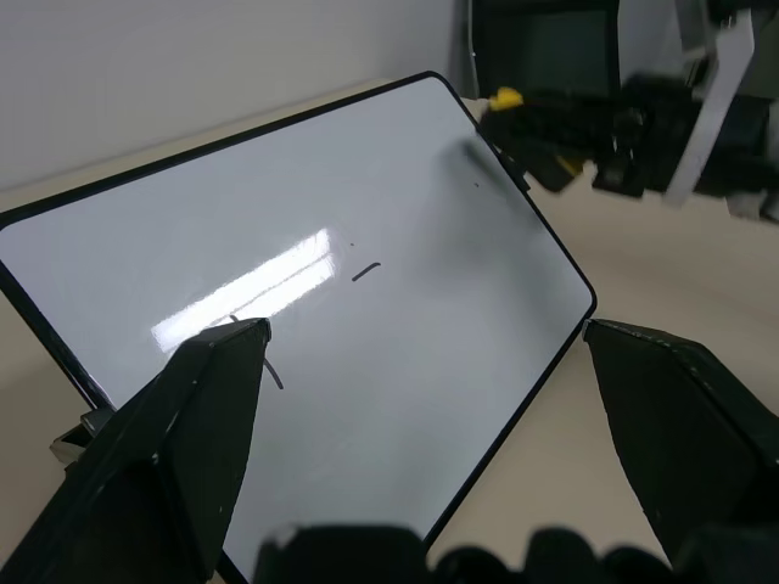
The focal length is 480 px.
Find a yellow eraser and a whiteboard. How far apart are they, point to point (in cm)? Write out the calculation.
Yellow eraser: at (509, 97), depth ≈ 27.1 cm
Whiteboard: at (407, 361), depth ≈ 22.8 cm
Gap across the image ≈ 15.6 cm
Depth gap = 27.1 − 22.8 = 4.3 cm
Distance = √(gap across the image² + depth gap²) = √(15.6² + 4.3²) = 16.2 cm
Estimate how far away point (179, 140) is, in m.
0.56
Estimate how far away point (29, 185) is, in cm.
46.6
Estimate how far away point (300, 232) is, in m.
0.22
